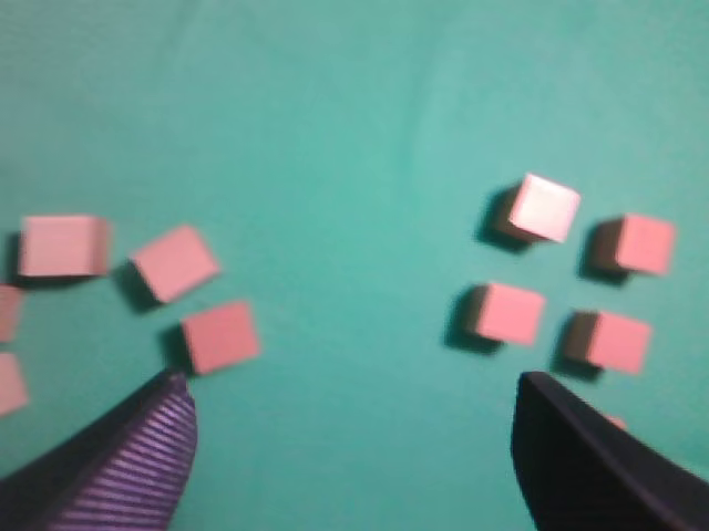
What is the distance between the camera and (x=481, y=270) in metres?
0.32

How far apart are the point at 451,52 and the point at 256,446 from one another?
259mm

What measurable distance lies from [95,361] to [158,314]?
4.0 cm

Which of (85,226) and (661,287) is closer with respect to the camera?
(85,226)

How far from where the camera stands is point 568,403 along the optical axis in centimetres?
9.8

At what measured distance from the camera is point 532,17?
0.34 meters

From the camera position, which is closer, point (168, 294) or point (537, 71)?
point (168, 294)

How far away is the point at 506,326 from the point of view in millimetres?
294

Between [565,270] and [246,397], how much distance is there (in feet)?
0.66

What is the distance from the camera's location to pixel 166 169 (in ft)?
1.00

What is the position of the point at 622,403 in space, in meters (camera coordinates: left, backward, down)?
(-0.157, -0.325, 0.094)

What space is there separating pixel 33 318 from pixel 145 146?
4.31 inches

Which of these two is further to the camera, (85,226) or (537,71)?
(537,71)

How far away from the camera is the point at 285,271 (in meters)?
0.31

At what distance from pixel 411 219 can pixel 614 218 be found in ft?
0.41

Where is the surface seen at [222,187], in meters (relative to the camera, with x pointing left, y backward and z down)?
(0.076, -0.307, -0.033)

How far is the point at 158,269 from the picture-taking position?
272 millimetres

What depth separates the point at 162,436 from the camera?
8.6 centimetres

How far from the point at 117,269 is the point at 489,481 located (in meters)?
0.24

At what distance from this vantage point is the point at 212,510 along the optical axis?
29.5 cm

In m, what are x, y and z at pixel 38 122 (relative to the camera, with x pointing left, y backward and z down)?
(0.173, -0.298, -0.067)
